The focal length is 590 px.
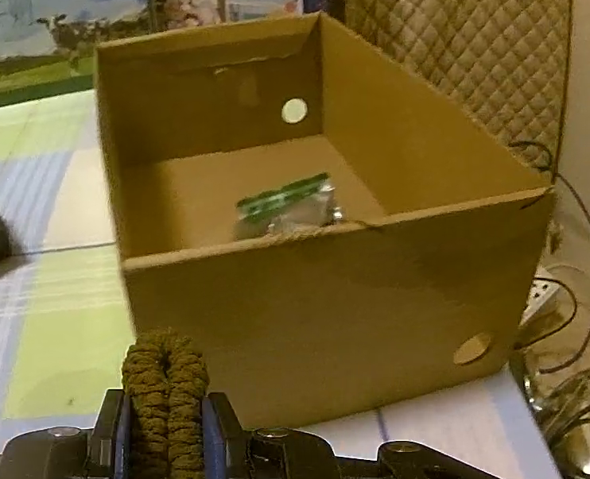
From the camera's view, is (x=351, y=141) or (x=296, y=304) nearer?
(x=296, y=304)

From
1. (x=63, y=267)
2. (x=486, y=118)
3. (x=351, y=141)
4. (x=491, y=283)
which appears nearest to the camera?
(x=491, y=283)

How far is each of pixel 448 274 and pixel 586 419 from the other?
1.130 ft

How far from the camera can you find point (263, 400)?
29.3 centimetres

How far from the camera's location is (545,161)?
0.968 m

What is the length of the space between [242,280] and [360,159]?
0.980ft

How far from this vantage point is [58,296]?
0.406 m

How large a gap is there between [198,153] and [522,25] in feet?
1.945

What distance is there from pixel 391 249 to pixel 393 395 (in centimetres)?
10.4

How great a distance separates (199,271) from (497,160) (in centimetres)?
18.3

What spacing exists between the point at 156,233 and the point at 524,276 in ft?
0.937

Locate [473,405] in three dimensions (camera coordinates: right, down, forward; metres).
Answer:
(0.108, 0.095, 0.332)

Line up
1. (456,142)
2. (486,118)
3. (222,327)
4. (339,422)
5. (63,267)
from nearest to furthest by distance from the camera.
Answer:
(222,327), (339,422), (456,142), (63,267), (486,118)

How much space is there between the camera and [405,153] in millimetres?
436

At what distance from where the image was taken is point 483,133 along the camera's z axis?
329 millimetres

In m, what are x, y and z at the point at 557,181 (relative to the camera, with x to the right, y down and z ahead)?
(0.471, -0.104, 0.987)

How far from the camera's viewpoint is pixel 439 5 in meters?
0.806

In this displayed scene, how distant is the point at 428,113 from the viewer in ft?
1.265

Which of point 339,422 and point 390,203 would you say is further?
point 390,203

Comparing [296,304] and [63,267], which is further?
[63,267]

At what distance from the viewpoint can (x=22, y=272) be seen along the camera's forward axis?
42.9 centimetres

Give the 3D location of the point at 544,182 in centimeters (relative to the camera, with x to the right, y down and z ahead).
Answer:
(12.7, -2.9, 28.3)

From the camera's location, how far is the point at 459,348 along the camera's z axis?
1.046 feet
